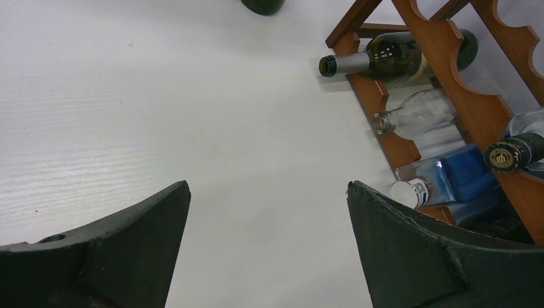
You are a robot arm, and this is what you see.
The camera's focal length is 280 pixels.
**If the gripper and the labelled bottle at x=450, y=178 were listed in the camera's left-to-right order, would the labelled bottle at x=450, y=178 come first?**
no

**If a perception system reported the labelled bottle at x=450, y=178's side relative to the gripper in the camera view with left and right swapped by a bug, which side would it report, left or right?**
left

